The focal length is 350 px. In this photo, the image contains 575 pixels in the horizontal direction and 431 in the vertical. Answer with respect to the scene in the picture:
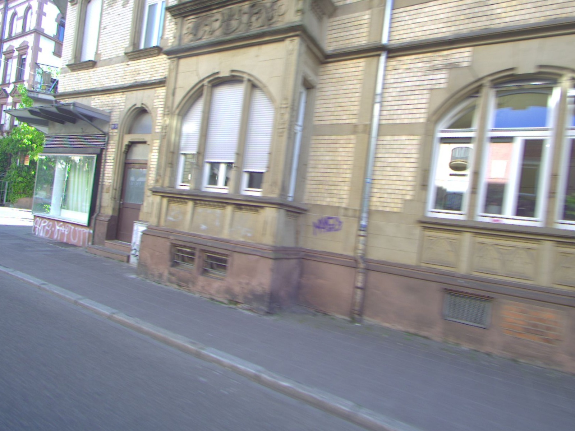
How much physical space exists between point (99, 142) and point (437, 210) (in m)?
9.25

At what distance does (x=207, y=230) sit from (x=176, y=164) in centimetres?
165

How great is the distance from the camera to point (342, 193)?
6.40 m

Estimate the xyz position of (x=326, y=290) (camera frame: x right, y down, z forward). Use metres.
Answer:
(0.68, 1.28, 6.26)

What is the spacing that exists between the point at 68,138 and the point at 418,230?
1077cm

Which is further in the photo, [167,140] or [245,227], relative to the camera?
[167,140]

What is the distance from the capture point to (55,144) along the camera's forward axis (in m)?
11.5

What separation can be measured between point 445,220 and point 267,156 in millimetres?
3145

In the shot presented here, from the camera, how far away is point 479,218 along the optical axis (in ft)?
18.5

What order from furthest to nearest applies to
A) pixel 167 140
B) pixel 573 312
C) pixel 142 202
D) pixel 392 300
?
pixel 142 202
pixel 167 140
pixel 392 300
pixel 573 312

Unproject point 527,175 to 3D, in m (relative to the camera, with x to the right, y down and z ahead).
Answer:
(6.27, -1.02, 9.46)

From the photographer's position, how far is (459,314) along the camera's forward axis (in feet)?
18.0

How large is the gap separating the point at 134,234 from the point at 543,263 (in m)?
8.01

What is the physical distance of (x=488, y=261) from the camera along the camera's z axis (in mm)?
5332

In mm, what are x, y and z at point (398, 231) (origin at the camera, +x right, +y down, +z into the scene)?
(1857, 259, 5987)

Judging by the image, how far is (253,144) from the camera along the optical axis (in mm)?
6541

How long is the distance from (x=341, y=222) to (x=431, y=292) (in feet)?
6.02

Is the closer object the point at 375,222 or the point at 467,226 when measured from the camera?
the point at 467,226

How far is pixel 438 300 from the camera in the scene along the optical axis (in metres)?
5.49

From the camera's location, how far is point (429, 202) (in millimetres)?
6030

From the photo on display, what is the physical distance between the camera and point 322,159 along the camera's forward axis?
6646mm

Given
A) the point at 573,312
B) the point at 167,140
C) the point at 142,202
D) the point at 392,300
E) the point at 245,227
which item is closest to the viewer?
the point at 573,312

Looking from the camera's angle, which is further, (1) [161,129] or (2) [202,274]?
(1) [161,129]
